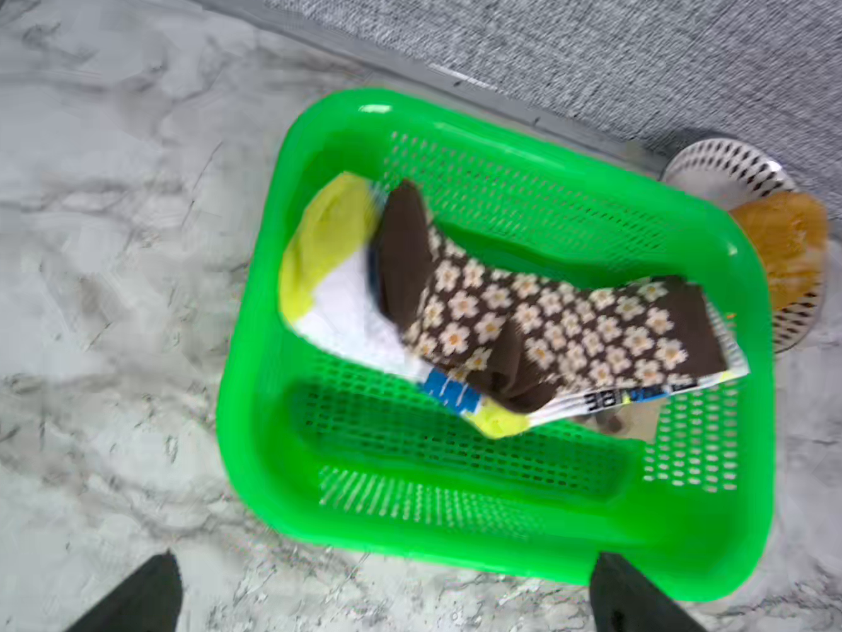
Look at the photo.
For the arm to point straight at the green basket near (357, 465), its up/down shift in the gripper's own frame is 0.141 m down.
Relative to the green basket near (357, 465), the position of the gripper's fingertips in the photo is lower.
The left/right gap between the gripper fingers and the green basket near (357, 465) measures 0.014 m to the left.
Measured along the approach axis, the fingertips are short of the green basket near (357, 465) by 0.183 m.
